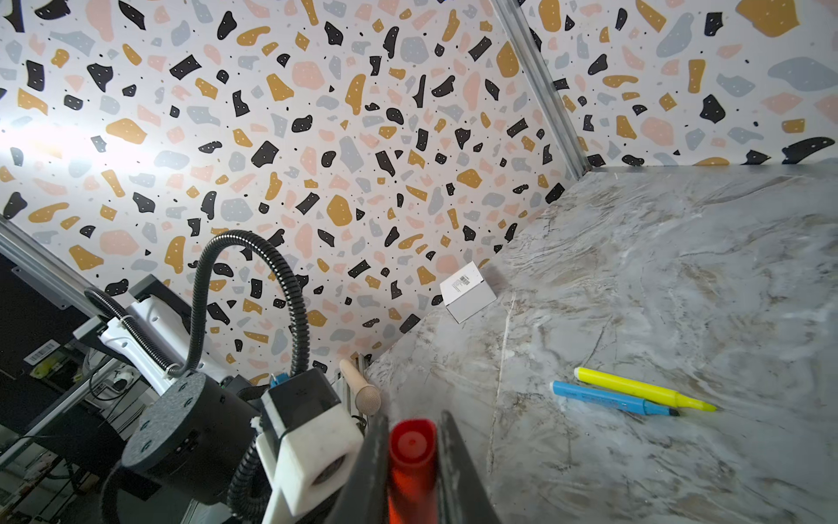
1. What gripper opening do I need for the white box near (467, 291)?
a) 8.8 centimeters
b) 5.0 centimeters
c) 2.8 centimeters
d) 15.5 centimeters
a
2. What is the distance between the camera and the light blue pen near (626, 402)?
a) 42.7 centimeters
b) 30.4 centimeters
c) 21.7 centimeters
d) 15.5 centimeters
b
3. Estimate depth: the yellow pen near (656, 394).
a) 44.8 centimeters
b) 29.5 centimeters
b
